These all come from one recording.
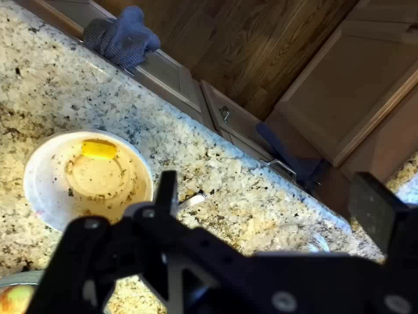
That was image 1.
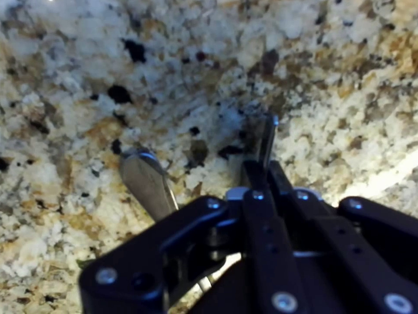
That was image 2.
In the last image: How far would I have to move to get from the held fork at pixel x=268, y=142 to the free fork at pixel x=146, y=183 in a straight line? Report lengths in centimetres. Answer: I'd say 6.6 cm.
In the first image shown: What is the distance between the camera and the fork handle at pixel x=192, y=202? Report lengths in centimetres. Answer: 60.7 cm from the camera.
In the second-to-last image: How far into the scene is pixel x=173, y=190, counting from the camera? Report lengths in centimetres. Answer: 13.5 cm or so.
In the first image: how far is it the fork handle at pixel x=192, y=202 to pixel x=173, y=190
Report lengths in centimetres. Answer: 47.7 cm
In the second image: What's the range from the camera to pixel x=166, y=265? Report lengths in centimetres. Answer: Around 9.6 cm.
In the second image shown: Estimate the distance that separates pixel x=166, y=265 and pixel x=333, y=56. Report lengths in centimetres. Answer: It's about 12.4 cm.
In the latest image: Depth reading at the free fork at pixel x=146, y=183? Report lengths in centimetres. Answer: 16.5 cm.
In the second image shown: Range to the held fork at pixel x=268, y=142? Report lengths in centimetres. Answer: Somewhere near 16.0 cm.
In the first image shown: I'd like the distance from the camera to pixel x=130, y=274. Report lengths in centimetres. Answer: Around 11.5 cm.
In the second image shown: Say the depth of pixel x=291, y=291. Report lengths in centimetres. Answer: Around 7.1 cm.
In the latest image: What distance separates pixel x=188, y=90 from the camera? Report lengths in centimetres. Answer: The depth is 15.5 cm.
